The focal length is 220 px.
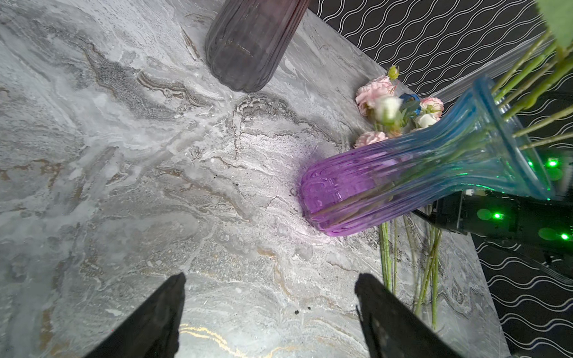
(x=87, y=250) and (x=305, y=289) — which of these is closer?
(x=87, y=250)

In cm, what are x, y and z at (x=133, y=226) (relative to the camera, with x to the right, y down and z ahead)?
(-14.1, 4.1, 19.2)

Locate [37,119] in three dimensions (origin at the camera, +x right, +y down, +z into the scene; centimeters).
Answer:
(-21.8, -4.9, 17.2)

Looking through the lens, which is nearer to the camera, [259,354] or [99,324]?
[99,324]

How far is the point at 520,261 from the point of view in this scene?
0.613 metres

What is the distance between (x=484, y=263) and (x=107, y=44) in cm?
96.1

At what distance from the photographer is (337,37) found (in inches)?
22.53

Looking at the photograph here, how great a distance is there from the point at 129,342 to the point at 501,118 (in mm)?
225

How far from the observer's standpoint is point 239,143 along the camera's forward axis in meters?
0.288

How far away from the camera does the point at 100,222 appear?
178 mm

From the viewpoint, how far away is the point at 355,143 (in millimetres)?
454

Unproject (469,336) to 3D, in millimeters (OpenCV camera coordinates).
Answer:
(369, 297, 476)

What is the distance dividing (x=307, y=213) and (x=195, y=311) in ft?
0.550

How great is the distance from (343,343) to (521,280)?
0.619m

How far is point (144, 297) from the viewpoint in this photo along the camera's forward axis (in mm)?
182

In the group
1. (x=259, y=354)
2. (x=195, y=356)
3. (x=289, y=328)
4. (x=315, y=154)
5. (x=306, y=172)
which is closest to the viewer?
(x=195, y=356)

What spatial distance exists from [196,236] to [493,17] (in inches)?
35.33

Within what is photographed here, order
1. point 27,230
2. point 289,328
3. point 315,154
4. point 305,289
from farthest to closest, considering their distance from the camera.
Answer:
point 315,154 → point 305,289 → point 289,328 → point 27,230

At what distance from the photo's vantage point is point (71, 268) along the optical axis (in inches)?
6.32

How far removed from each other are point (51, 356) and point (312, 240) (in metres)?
0.260

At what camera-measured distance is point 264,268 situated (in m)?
0.254

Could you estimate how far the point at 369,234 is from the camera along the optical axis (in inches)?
15.22

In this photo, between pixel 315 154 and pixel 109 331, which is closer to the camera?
pixel 109 331
